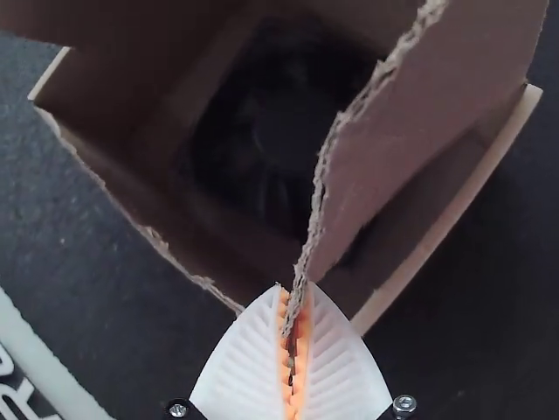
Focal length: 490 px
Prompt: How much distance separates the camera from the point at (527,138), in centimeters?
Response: Around 22.2 centimeters

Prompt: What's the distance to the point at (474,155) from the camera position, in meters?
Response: Around 0.223 meters

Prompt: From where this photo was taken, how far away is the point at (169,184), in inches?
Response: Around 10.1 inches

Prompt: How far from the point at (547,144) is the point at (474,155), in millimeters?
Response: Around 46 millimeters

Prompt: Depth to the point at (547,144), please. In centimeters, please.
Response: Around 21.9 centimeters

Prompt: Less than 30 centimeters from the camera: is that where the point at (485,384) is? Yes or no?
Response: Yes

